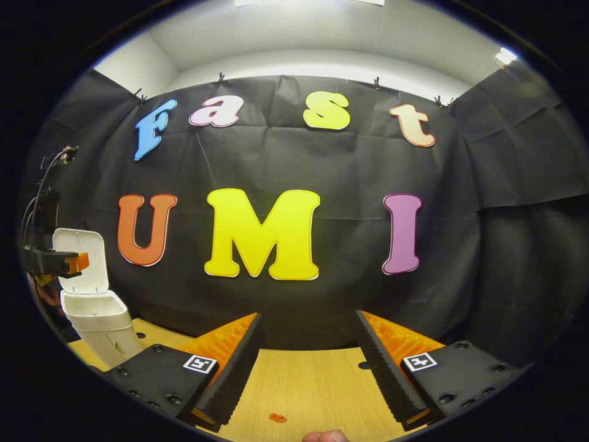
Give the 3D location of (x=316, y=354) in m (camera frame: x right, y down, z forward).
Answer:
(0.070, 0.566, 0.572)

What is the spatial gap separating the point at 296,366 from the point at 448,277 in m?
0.693

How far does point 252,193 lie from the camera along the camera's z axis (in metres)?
0.597

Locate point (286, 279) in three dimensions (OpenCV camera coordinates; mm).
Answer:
(-25, 195, 560)

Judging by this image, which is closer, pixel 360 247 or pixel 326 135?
pixel 360 247

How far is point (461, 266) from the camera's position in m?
0.576

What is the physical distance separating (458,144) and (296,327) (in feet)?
4.019

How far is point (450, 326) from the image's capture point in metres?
0.551

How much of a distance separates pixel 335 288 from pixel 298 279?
0.119 meters

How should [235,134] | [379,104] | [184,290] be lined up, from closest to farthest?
[184,290] < [235,134] < [379,104]

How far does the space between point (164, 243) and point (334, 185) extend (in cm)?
62.4

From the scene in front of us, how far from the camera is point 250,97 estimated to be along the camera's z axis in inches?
27.61

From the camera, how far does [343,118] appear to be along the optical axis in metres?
0.698

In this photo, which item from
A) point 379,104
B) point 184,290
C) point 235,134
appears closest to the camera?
point 184,290

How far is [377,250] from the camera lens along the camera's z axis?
22.60 inches

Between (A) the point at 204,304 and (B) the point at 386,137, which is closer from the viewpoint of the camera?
(A) the point at 204,304

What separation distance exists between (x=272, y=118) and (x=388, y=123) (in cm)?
50.9

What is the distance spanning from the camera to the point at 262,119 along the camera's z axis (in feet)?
2.212

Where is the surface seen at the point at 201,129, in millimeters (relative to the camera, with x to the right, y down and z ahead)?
(-378, -412, 642)

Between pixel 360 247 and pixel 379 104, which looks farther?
pixel 379 104

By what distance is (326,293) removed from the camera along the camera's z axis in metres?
0.561

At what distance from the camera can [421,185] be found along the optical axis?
2.059 ft

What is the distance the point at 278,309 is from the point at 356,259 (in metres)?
0.304
